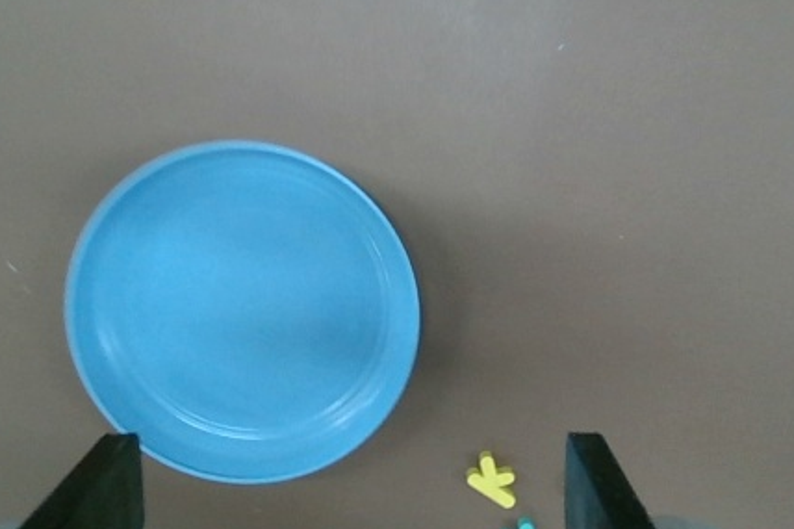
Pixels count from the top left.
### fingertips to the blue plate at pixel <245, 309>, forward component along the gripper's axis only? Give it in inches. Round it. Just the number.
10

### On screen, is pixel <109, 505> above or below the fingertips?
below

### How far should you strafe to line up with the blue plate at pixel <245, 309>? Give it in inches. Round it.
left: 3

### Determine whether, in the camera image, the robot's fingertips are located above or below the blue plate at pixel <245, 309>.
below

